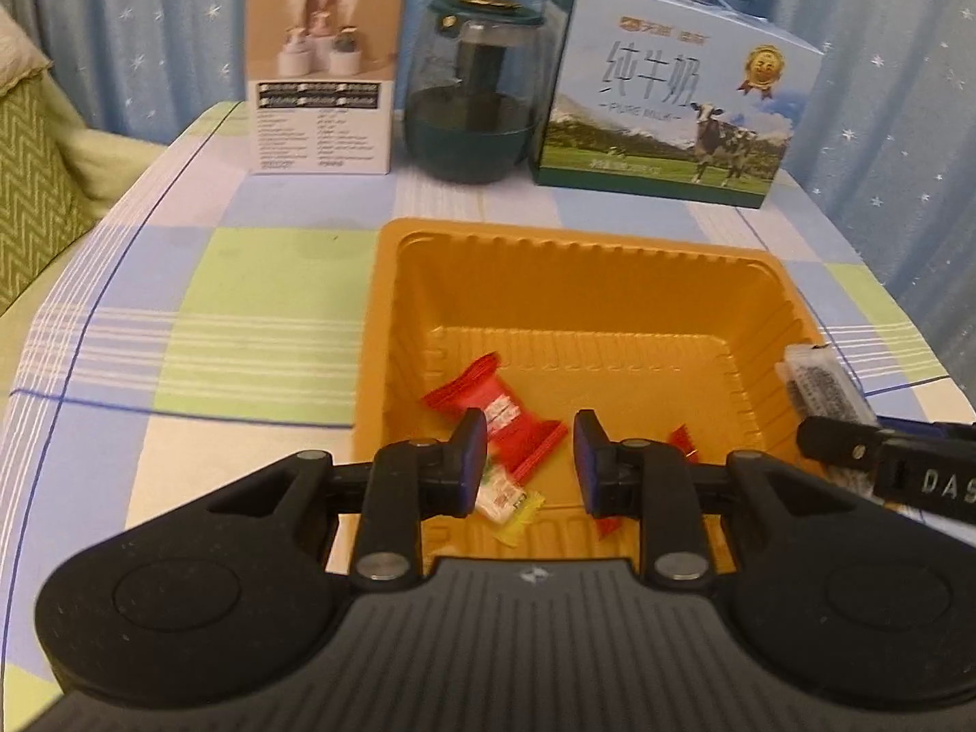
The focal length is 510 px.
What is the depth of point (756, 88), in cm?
45.1
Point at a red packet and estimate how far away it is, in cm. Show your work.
Position in the image: (525, 438)
Edges: (458, 377), (545, 457)
Apparent size = sqrt((545 - 458)^2 + (457 - 377)^2) = 118 px
Real size: about 6.3 cm
Depth = focal length * real size / apparent size = 510 * 6.3 / 118 = 27.2 cm
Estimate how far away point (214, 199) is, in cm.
38.3
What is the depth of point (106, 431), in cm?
21.5
